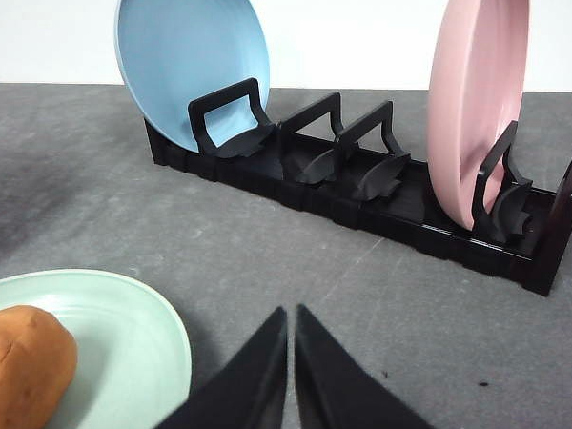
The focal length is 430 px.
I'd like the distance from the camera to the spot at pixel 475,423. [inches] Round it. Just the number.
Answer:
9
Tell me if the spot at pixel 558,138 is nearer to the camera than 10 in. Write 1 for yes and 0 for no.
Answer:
0
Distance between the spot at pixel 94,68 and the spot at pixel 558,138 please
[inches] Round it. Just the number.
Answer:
28
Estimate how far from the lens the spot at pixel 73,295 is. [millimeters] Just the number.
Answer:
290
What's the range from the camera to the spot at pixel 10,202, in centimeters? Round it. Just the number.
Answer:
43
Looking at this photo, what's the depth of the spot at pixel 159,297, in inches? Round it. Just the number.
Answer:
11
